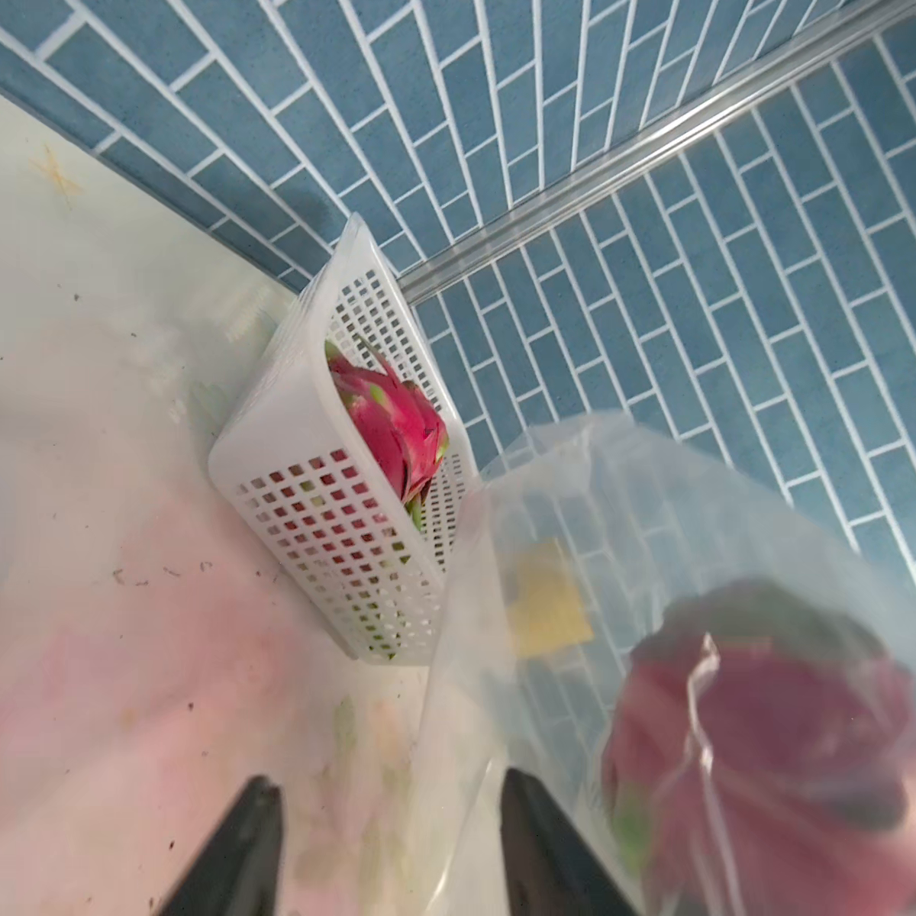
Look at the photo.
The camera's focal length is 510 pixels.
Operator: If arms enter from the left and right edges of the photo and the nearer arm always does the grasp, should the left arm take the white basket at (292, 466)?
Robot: yes
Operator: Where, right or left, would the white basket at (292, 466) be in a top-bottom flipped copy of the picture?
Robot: left
